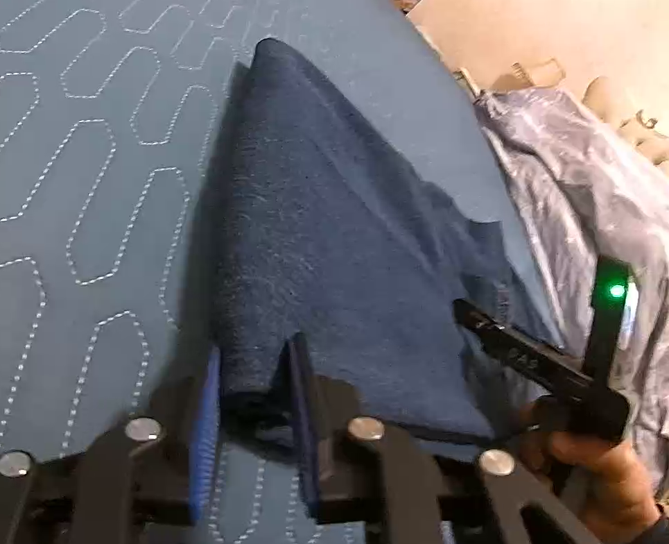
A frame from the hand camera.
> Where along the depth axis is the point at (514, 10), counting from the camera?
1930 mm
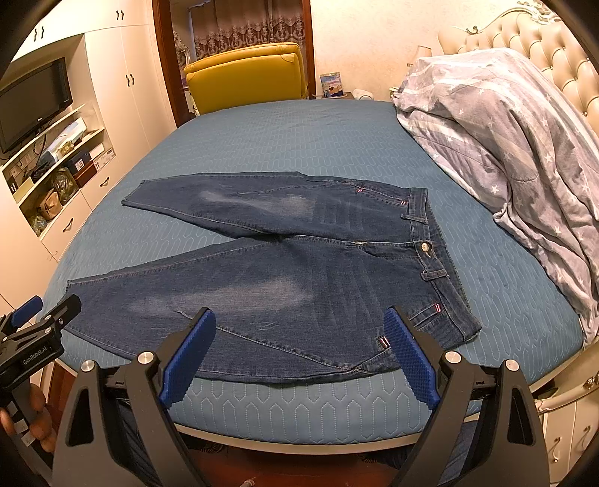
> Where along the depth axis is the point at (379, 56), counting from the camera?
1492 mm
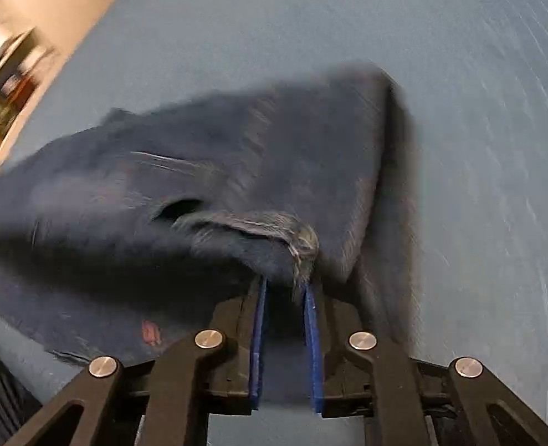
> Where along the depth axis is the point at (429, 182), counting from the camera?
190 mm
